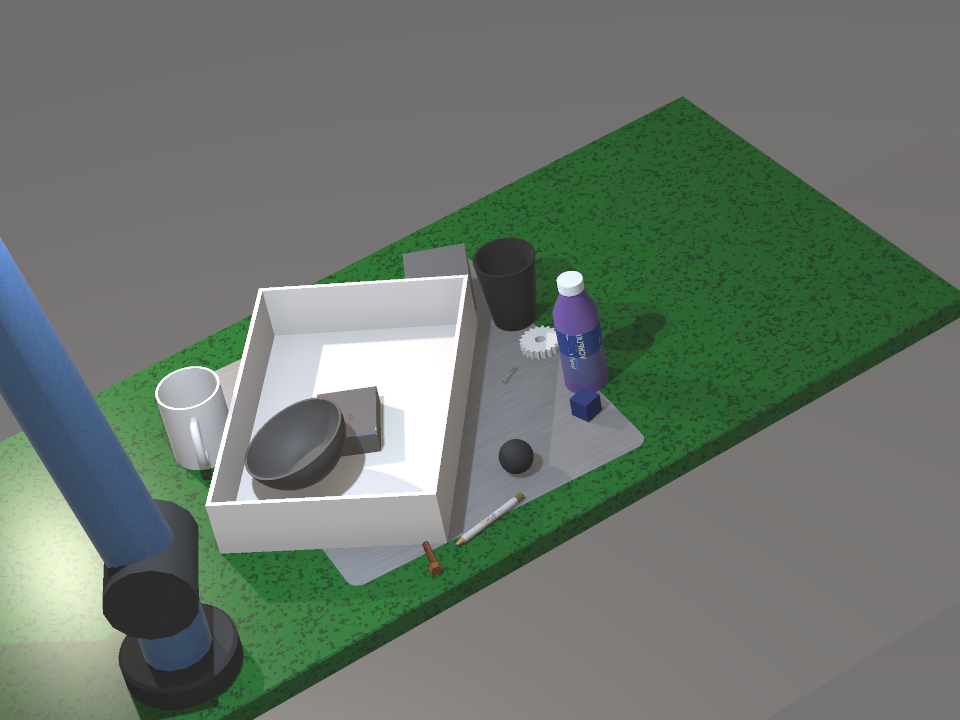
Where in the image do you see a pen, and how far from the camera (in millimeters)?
(490, 519), 2743 millimeters

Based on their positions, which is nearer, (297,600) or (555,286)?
(297,600)

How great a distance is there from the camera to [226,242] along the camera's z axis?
4.466m

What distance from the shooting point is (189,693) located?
8.494 feet

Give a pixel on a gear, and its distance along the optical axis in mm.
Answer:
[539,342], 2956 mm

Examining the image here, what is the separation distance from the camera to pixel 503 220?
10.398ft

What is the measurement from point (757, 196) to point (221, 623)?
929mm

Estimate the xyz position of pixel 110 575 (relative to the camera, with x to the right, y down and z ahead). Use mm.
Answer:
(-375, 219, 2507)

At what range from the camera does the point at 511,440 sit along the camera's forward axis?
2790 mm

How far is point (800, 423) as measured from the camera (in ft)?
12.689

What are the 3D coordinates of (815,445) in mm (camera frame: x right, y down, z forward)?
(520, 132, 3824)

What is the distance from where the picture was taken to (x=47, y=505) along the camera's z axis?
2887 millimetres

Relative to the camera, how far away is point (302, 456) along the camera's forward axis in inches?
112.05

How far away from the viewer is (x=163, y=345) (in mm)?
4267

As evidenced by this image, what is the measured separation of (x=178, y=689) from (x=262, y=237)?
6.435 ft

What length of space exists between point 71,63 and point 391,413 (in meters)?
2.322

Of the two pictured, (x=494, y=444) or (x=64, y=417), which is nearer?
(x=64, y=417)

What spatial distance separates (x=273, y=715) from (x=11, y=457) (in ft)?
2.537

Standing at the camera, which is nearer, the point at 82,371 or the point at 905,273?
the point at 905,273
